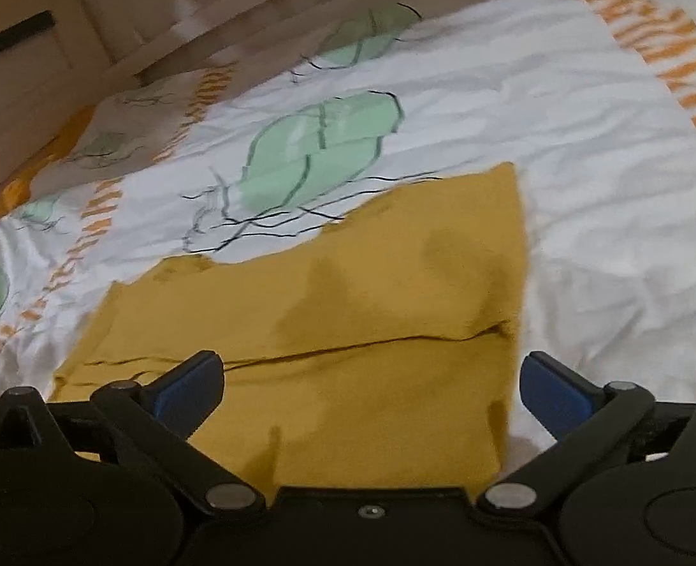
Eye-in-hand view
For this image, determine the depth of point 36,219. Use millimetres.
It's about 827 millimetres away.
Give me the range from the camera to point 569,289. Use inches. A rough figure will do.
Depth: 9 inches.
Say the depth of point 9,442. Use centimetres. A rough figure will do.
The camera is 7 centimetres from point 9,442.
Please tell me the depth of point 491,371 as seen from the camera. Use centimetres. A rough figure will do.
Point 491,371 sits about 21 centimetres away.
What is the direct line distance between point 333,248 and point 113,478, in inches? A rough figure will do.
About 12 inches.
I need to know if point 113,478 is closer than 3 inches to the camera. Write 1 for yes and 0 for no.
1
